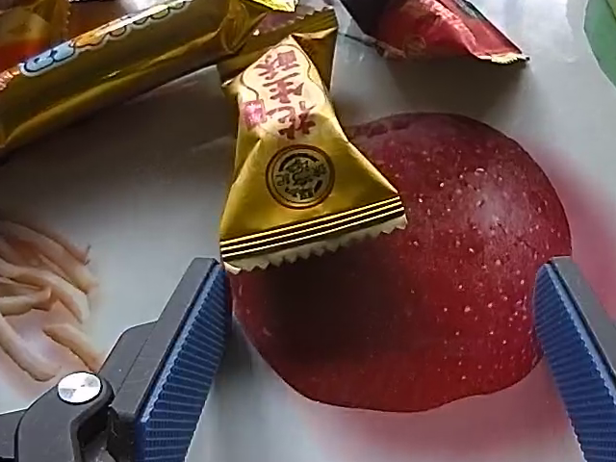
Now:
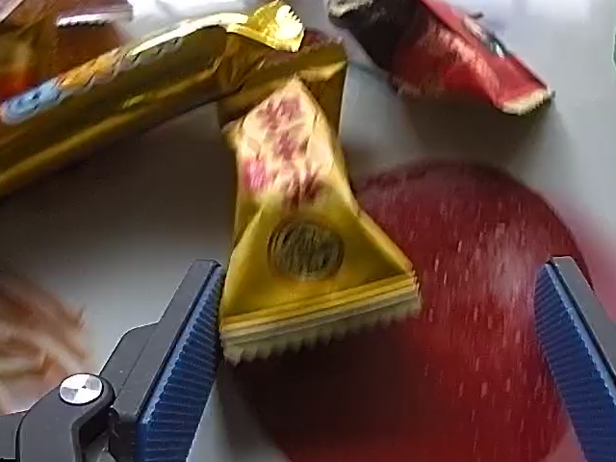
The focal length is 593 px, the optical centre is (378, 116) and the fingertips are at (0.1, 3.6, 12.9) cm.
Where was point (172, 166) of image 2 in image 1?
[175, 126]
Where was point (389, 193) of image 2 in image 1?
[376, 140]
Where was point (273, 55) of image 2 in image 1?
[270, 19]
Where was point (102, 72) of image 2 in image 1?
[114, 33]
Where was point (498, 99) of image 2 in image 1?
[474, 51]
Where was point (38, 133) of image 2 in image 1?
[51, 88]
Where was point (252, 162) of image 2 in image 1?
[252, 103]
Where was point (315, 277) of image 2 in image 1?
[308, 201]
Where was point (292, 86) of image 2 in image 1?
[287, 42]
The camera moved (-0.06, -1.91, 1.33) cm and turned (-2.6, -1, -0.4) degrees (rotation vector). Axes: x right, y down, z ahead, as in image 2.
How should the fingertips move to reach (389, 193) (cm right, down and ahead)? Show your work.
Match in image 1: (376, 140)
Lens distortion: small
Corrected for the turn = (376, 140) rotated by (2.6, 1, 0.4) degrees = (386, 113)
Shift in y = 113 - 193 = -80 px
Pixels from centre = 113 - 116 = -3 px
Depth = (focal length × move down - pixels from centre × move ahead) / shift = (593 × (-1.91) - (-3) × 1.33) / (-80) = (-1132.63 - (-3.99)) / (-80) = -1128.64 / (-80) = 14.1 cm
Right of the camera = (x - centre x) × depth / focal length = (389 - 378) × 14.1 / 593 = 0.3 cm
Down from the camera = (y - centre y) × depth / focal length = (193 - 116) × 14.1 / 593 = 1.8 cm
From the fingertips = (right, down, depth) - fingertips = (0.3, 1.8, 14.1) - (0.1, 3.6, 12.9) = (0.2, -1.8, 1.2) cm
Would the fingertips close on that exact spot? no
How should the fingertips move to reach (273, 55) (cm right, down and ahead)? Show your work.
Match in image 1: (270, 19)
Lens distortion: small
Corrected for the turn = (270, 19) rotated by (2.6, 1, 0.4) degrees = (281, -9)
Shift in y = -9 - 55 = -64 px
Pixels from centre = -9 - 116 = -125 px
Depth = (focal length × move down - pixels from centre × move ahead) / shift = (593 × (-1.91) - (-125) × 1.33) / (-64) = (-1132.63 - (-166.25)) / (-64) = -966.38 / (-64) = 15.1 cm
Right of the camera = (x - centre x) × depth / focal length = (273 - 378) × 15.1 / 593 = -2.7 cm
Down from the camera = (y - centre y) × depth / focal length = (55 - 116) × 15.1 / 593 = -1.6 cm
From the fingertips = (right, down, depth) - fingertips = (-2.7, -1.6, 15.1) - (0.1, 3.6, 12.9) = (-2.8, -5.2, 2.2) cm
Would the fingertips close on that exact spot? no
